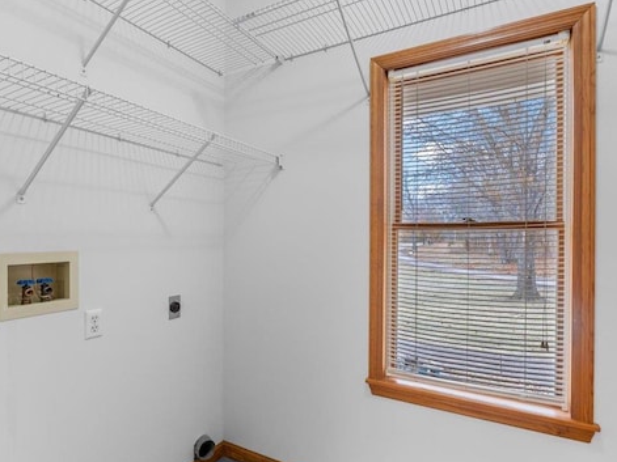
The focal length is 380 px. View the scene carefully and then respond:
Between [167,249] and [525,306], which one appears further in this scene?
[167,249]

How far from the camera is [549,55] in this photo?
1.44 m

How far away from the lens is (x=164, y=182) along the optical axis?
1816 millimetres

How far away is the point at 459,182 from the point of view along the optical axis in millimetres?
1580

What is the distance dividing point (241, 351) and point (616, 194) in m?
1.81

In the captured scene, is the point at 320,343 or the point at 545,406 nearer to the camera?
the point at 545,406

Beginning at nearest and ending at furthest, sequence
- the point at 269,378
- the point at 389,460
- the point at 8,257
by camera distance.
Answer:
the point at 8,257 < the point at 389,460 < the point at 269,378

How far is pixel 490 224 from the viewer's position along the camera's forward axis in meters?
1.51

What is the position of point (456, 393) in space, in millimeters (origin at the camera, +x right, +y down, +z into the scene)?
(614, 676, 1544)

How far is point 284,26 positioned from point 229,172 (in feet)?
2.57

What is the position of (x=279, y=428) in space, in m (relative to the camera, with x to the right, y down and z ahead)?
(-0.15, 1.04, 1.94)

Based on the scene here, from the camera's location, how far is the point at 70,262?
4.64 ft

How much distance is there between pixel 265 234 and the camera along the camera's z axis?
2.01m

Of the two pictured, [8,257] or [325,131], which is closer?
[8,257]

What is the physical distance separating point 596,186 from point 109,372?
2000 mm

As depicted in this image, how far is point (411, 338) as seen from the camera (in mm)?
1675

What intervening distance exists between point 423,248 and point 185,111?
134cm

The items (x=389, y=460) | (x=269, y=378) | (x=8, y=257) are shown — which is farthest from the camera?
(x=269, y=378)

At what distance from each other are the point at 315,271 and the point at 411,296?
1.57ft

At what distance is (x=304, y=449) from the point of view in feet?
6.14

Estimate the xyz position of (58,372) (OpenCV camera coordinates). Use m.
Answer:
(-0.93, 0.53, 1.38)

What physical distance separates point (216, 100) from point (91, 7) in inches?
28.5

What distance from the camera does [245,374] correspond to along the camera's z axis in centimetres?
206
